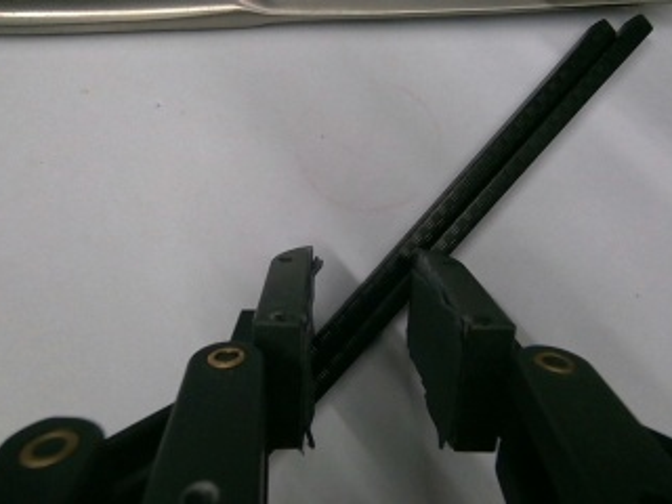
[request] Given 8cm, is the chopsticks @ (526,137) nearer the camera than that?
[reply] No
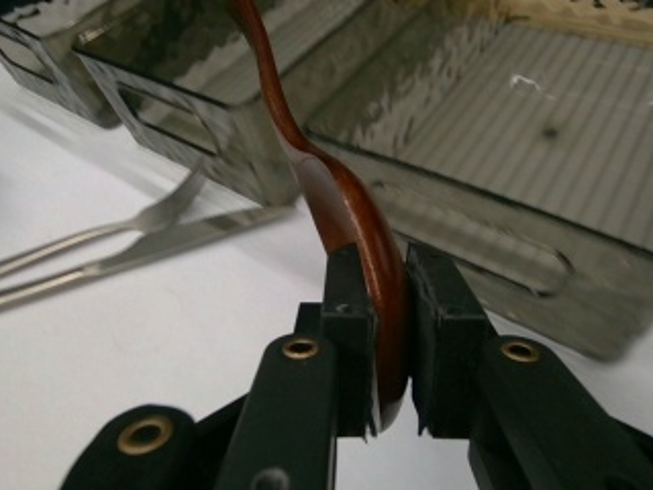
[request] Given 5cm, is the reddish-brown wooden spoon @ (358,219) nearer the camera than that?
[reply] No
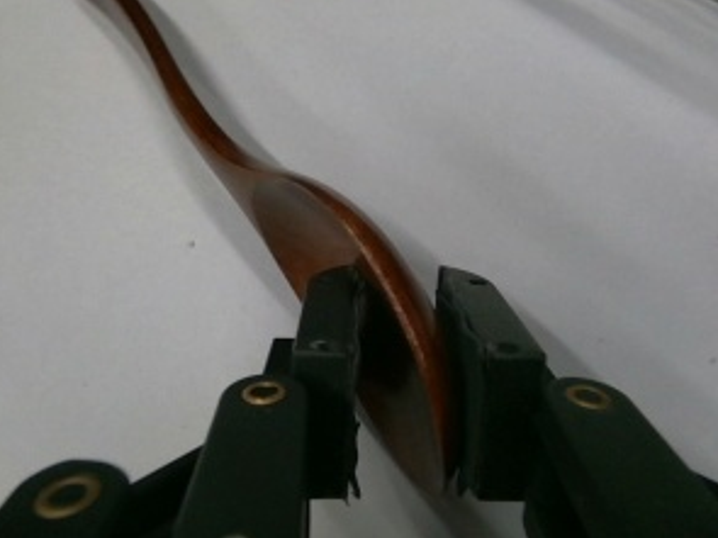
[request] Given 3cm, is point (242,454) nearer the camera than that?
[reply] No
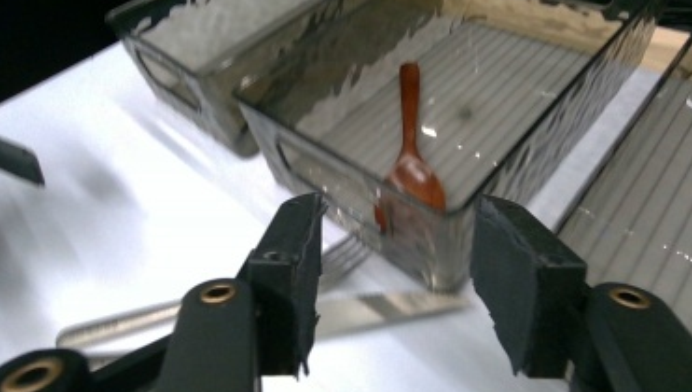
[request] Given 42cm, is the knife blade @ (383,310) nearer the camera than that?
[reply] Yes
